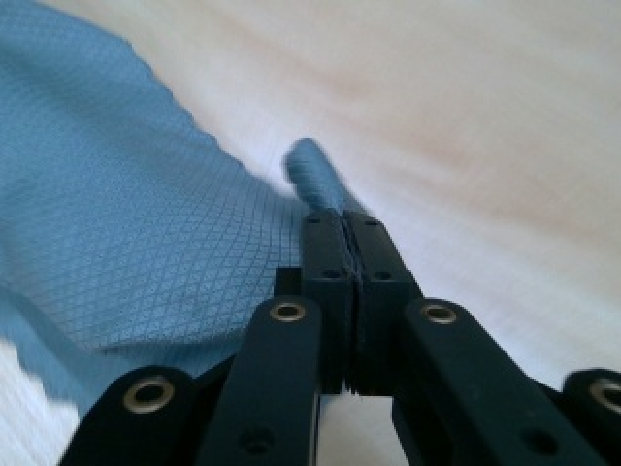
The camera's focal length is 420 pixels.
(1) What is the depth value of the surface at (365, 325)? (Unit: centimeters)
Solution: It's about 7.9 cm away.
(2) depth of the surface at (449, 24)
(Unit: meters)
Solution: Around 0.204 m.
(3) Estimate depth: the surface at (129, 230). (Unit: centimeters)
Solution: The camera is 10.2 cm from the surface at (129, 230).
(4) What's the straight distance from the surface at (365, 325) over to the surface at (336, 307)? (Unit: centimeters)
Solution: It's about 0.6 cm.
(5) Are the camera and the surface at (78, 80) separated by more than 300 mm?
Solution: no
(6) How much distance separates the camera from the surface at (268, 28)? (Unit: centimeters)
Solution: Approximately 19.5 cm.
